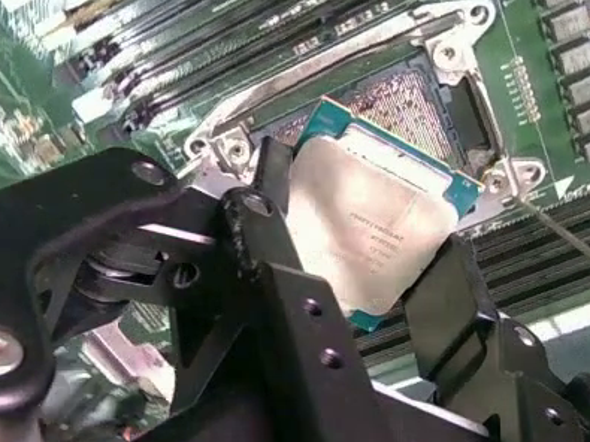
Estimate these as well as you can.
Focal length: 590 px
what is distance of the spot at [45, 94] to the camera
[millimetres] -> 189 millimetres
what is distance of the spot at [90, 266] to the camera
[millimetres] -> 104 millimetres
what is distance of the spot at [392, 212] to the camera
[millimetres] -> 145 millimetres
